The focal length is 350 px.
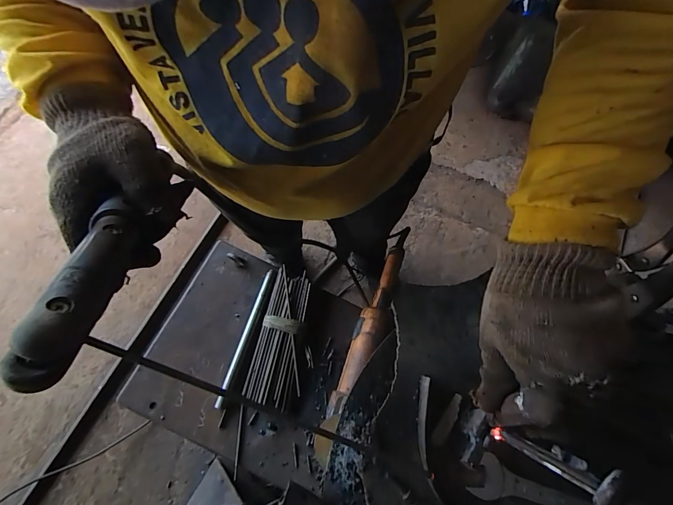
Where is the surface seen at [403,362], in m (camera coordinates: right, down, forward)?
(0.063, 0.104, 0.330)

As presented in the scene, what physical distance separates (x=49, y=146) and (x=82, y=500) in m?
1.408

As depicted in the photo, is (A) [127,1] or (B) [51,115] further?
(B) [51,115]

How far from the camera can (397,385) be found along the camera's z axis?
1.062ft

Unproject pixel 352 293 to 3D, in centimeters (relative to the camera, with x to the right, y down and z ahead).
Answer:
(5.7, 13.8, 119.0)

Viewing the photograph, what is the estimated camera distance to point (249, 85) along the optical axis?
0.700ft

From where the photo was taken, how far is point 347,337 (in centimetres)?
65.5

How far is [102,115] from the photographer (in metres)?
0.264

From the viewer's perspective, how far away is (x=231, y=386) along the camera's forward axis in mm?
600

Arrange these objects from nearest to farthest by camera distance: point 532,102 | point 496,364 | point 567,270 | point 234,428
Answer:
1. point 567,270
2. point 496,364
3. point 234,428
4. point 532,102

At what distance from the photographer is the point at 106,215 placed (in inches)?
9.27

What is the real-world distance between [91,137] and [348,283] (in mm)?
995

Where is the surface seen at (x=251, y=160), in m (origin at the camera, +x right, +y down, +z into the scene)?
(-0.060, -0.065, 0.247)

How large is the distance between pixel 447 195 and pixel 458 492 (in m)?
1.171

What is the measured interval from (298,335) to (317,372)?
0.074 metres

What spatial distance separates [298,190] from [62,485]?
120.8cm

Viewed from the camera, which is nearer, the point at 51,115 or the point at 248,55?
the point at 248,55

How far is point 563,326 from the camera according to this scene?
0.221 metres

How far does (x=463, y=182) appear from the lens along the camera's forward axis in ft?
4.469

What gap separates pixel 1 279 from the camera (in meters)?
1.242

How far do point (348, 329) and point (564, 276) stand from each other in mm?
469

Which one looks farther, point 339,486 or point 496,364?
point 339,486

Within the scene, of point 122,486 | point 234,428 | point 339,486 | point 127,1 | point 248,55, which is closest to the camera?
point 127,1
